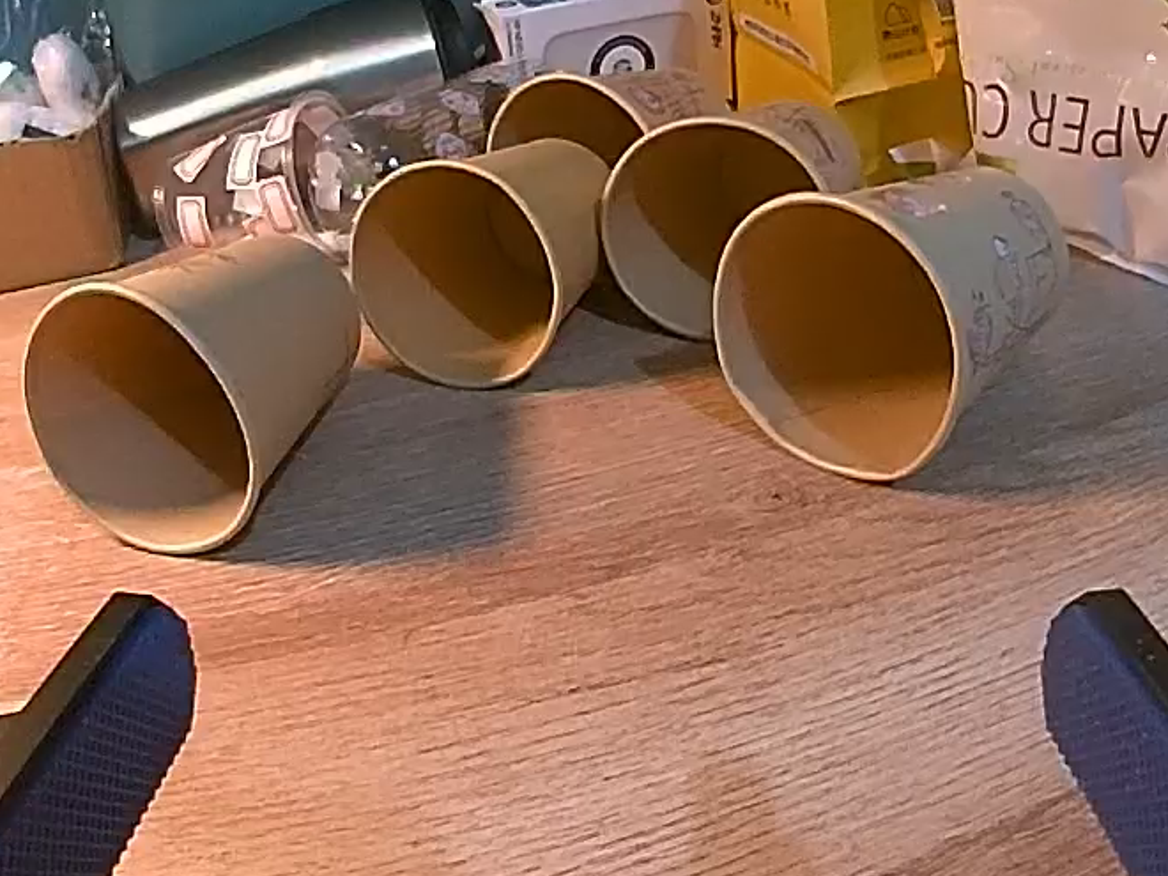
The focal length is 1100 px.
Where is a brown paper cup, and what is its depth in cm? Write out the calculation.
Location: (864, 315)
Edges: (767, 205), (988, 382)
Size in pixels = sqrt((988 - 767)**2 + (382 - 205)**2) = 283 px
Real size ~ 6.8 cm
Distance = focal length * real size / size in pixels = 1100 * 6.8 / 283 = 26.4 cm
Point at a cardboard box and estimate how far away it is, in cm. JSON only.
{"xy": [29, 211], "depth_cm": 42.1}
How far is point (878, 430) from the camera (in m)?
0.275
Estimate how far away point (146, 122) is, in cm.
44.8
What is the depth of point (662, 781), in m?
0.188
